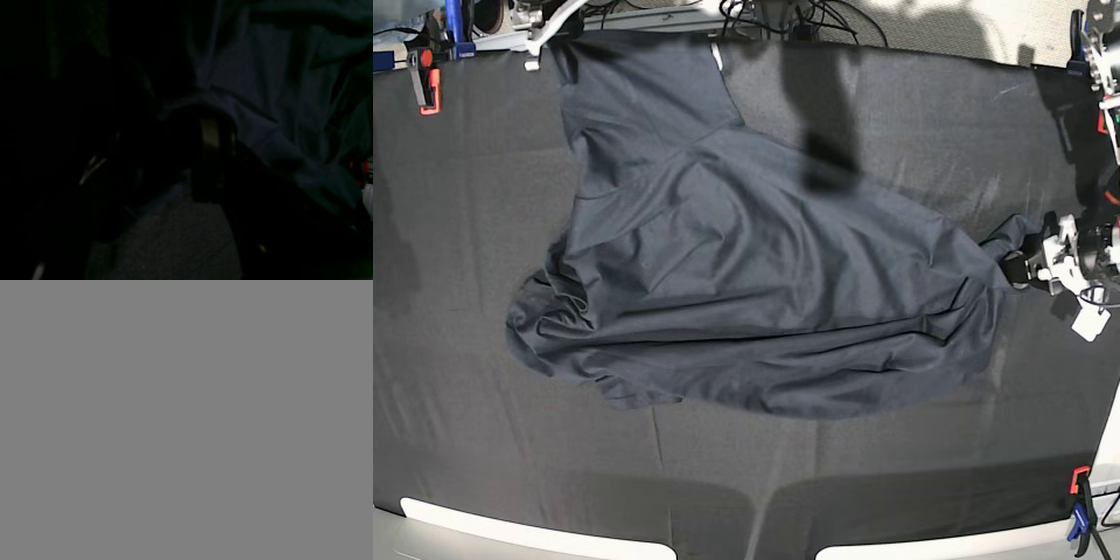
Camera distance of pixel <107, 42>?
(a) 11.3 centimetres (b) 5.3 centimetres (c) 2.5 centimetres (d) 1.1 centimetres
(a) 11.3 centimetres

Does pixel <170, 256> lie beyond 10 centimetres of the camera?
(a) Yes (b) No
(a) Yes

How much farther into the scene does pixel <154, 263> lie than pixel <105, 54>?
(a) 5.1 centimetres (b) 9.5 centimetres
(a) 5.1 centimetres

how far away is pixel <177, 254> from the camera in this shot
(a) 18.1 centimetres (b) 26.6 centimetres
(a) 18.1 centimetres

Is pixel <182, 248> in excess of 34 centimetres from the lens?
(a) Yes (b) No
(b) No

I'd like to know the distance between pixel <182, 248> and pixel <154, 263>.
(a) 1.4 centimetres (b) 2.9 centimetres
(b) 2.9 centimetres

From the camera, how far is pixel <100, 50>?
(a) 20.8 centimetres (b) 11.1 centimetres (c) 3.2 centimetres (d) 6.0 centimetres
(b) 11.1 centimetres

If I drew a straight line from pixel <107, 42> to pixel <170, 256>, how long would it be?
(a) 28.0 centimetres (b) 16.6 centimetres
(b) 16.6 centimetres

